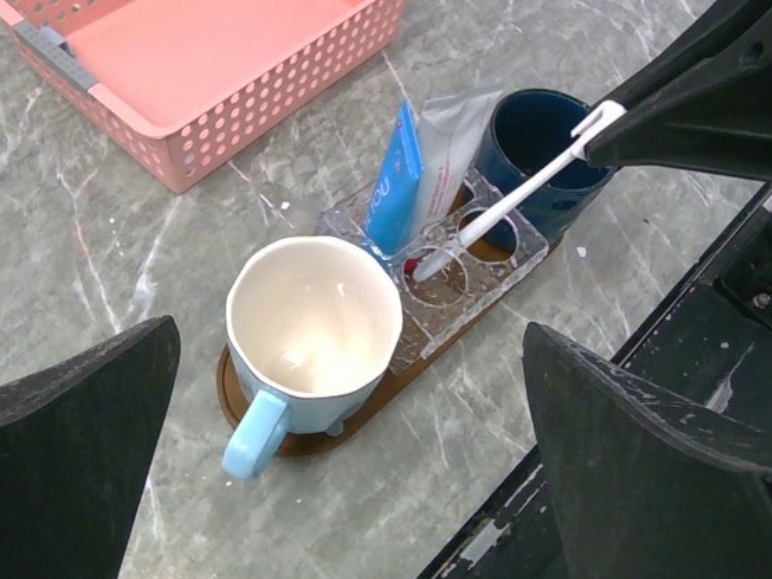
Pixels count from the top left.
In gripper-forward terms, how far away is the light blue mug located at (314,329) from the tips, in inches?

4 inches along the approach axis.

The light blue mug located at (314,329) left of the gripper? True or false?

true

